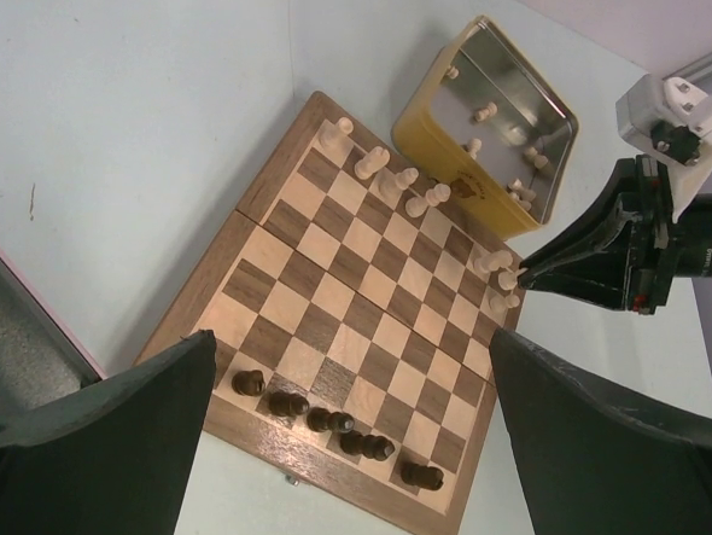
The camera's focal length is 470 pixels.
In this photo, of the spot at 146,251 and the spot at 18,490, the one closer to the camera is the spot at 18,490.
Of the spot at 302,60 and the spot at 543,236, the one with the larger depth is the spot at 543,236.
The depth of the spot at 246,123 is 39.5 centimeters.
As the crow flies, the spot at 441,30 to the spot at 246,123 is 29.2 centimeters.
